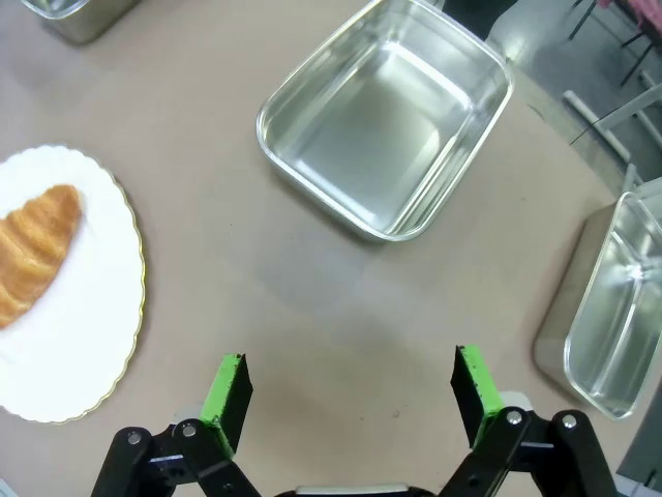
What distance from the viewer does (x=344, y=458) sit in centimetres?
25.0

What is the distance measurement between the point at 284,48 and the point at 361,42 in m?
0.068

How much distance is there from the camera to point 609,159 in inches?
54.32

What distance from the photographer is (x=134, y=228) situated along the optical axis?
0.789 feet

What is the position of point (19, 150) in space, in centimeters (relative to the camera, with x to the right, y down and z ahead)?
(-28.4, -9.6, 24.5)

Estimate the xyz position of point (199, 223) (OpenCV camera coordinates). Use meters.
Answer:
(-0.096, -0.024, 0.260)

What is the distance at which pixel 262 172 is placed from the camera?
271 millimetres

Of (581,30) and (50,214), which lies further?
(581,30)

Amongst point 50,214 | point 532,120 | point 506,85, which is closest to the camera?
point 50,214

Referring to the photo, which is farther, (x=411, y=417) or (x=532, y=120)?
(x=532, y=120)

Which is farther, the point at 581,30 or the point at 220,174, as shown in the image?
the point at 581,30

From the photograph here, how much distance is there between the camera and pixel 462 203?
0.288 m

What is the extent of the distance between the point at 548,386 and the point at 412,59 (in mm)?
310

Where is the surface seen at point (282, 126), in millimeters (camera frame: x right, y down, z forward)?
(-35, -92, 254)

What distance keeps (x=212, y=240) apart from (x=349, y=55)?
177 mm

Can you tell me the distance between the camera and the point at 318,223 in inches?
10.67

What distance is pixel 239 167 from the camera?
26.9 cm

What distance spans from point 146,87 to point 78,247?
0.472 ft

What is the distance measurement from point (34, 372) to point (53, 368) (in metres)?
0.022

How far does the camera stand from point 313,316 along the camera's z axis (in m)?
0.262

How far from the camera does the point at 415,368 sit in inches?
10.45

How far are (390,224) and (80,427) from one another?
29.4 cm

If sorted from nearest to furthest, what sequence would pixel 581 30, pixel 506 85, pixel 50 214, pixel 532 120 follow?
pixel 50 214, pixel 506 85, pixel 532 120, pixel 581 30
